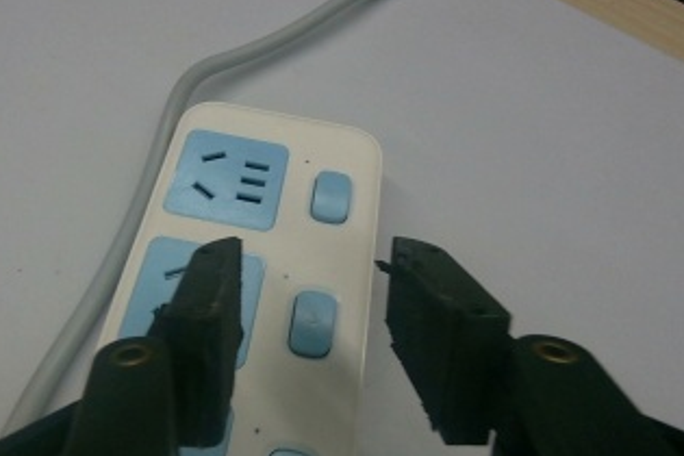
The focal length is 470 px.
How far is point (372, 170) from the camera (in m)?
0.153
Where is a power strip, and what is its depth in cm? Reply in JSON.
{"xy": [270, 176], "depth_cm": 14.9}
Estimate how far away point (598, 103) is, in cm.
21.5
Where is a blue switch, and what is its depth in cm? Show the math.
Location: (331, 196)
Edge pixels: (313, 197), (350, 197)
Apparent size = 350 - 313 = 37 px
True size ~ 1.1 cm
Distance from the camera = focal length * true size / apparent size = 470 * 1.1 / 37 = 14.0 cm
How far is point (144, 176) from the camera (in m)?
0.167
